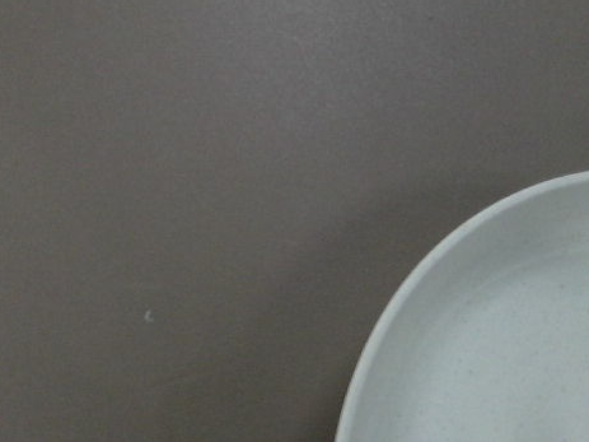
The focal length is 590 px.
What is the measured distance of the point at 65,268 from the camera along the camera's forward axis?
6.42 inches

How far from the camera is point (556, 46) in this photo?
0.22 metres

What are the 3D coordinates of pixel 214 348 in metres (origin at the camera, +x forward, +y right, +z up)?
(0.166, -0.023, -0.036)

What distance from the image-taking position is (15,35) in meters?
0.18

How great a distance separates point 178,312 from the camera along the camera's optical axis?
166mm

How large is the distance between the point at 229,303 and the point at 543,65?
143 millimetres

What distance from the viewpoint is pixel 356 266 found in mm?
182

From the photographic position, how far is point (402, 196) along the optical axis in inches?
7.54

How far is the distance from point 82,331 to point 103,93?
0.07 metres

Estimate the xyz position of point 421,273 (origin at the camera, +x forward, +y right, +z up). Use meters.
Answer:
(0.161, 0.035, -0.014)

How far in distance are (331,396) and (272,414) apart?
1.8 cm

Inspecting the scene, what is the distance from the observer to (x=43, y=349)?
15.6 centimetres

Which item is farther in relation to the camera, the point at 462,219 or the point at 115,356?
the point at 462,219

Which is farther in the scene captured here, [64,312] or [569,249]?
[569,249]

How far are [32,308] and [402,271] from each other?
10.8 centimetres

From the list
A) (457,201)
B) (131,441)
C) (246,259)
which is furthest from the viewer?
(457,201)

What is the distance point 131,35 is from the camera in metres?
0.19

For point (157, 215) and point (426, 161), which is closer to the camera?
point (157, 215)

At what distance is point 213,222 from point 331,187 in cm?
3.9

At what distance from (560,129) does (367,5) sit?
0.266ft

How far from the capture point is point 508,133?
0.21m

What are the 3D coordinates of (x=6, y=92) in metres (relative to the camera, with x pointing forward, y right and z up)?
(0.172, -0.082, 0.037)

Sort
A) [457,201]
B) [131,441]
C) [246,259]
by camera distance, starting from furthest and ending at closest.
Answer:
[457,201]
[246,259]
[131,441]
